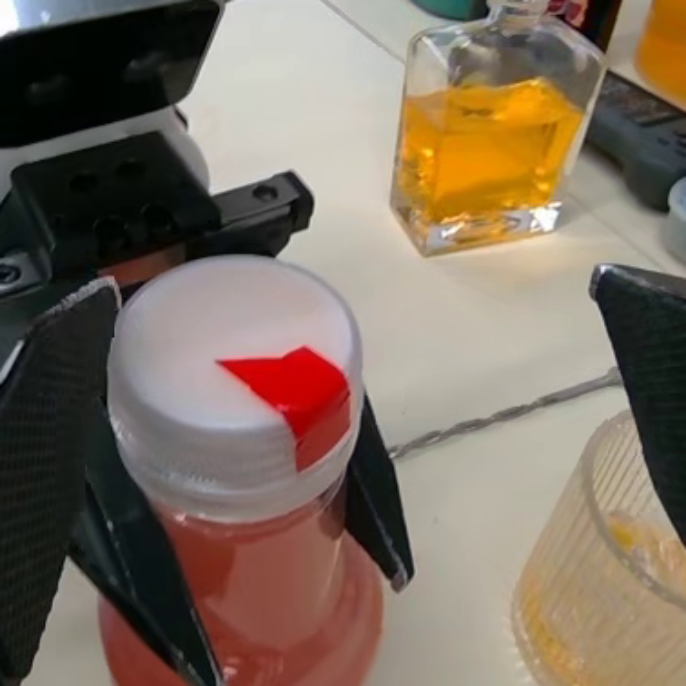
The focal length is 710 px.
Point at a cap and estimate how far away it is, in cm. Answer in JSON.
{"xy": [236, 365], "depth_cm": 10.9}
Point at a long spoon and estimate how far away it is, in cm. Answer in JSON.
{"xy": [498, 418], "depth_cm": 32.7}
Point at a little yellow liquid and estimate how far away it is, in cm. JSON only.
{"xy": [616, 579], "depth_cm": 18.8}
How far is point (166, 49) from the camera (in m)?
0.128
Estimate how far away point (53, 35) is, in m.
0.108
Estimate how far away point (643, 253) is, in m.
0.417
